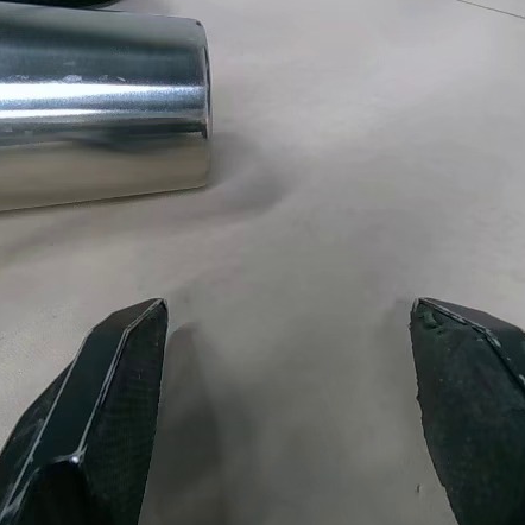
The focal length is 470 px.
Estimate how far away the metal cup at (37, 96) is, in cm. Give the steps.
Actual size ≈ 4.9 cm
Opposite edges: (37, 7), (37, 206)
Size in pixels = 206 - 7 = 199 px
Distance = focal length · actual size / size in pixels = 470 · 4.9 / 199 = 11.6 cm
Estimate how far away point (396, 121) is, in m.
0.162
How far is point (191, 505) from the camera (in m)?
0.085
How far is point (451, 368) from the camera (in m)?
0.081
